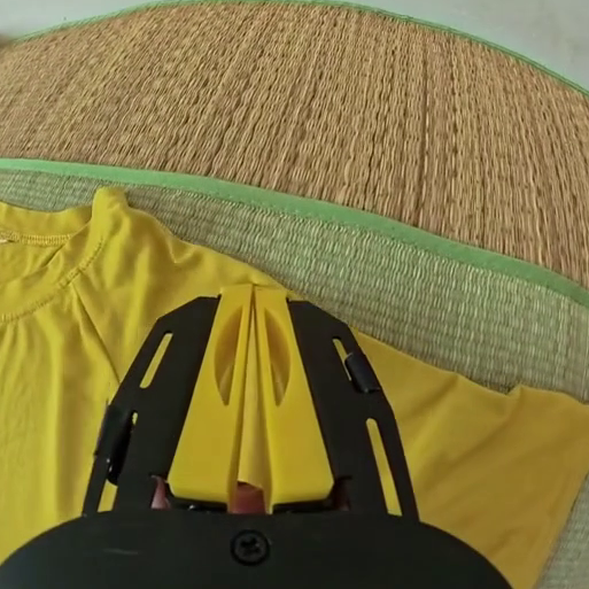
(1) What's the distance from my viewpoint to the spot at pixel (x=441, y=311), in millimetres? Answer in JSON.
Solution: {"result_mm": 223}
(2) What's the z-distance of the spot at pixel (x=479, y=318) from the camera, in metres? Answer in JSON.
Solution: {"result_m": 0.218}
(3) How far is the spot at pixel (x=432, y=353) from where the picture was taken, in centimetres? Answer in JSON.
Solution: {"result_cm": 21.5}
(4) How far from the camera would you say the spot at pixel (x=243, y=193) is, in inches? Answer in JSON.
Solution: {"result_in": 9.8}
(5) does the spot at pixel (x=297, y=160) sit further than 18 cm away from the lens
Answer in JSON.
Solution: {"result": true}
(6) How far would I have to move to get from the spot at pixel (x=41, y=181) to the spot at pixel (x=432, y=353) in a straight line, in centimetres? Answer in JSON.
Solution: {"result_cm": 40.6}
